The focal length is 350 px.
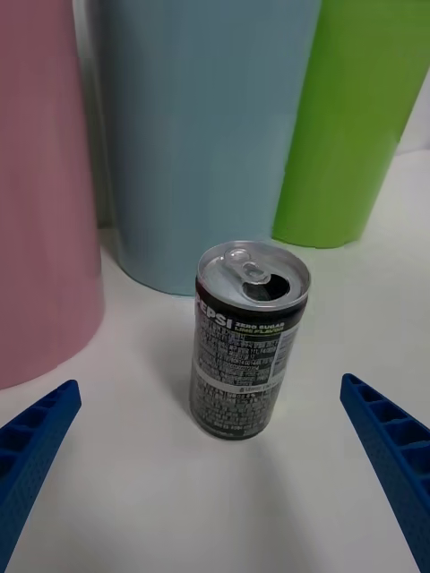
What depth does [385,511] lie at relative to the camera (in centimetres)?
17.3

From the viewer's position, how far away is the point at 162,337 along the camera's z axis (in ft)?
0.88

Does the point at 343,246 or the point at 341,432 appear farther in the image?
the point at 343,246

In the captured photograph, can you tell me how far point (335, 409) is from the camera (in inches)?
8.73

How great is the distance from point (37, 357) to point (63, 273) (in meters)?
0.06

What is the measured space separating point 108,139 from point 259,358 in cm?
19.5

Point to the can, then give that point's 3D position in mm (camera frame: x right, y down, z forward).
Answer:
(248,337), at (15, 21, 152)

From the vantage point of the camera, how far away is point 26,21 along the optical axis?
0.460ft

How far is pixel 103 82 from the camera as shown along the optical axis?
230 mm

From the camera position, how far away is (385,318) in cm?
30.0

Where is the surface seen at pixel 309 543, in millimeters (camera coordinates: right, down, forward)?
(44, 118, 161)

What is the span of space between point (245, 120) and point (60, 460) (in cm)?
22.8

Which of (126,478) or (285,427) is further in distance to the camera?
(285,427)

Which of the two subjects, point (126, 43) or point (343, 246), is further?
point (343, 246)

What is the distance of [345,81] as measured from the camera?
0.936 ft

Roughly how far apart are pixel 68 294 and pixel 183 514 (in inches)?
5.51

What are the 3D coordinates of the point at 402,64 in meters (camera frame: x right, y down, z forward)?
(0.153, -0.182, 0.282)

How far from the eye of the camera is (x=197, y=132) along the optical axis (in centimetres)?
22.3
